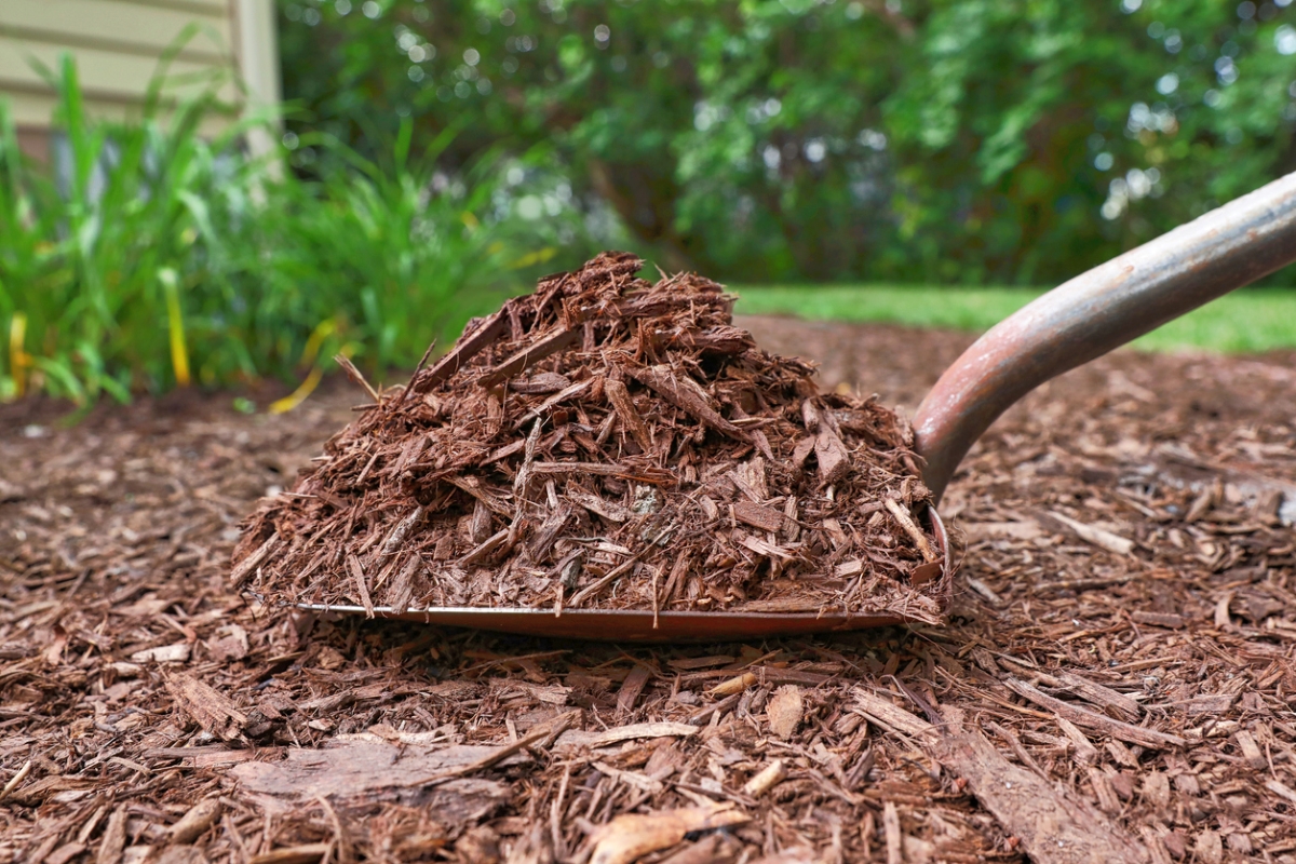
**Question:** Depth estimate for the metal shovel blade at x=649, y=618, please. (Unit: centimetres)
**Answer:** 44.5cm.

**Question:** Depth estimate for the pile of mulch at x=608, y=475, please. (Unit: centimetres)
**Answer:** 48.1cm.

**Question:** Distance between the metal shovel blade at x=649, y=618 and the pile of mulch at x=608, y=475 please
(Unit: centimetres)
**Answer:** 7.2cm.

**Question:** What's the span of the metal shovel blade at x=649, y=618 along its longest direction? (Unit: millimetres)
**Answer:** 277mm.

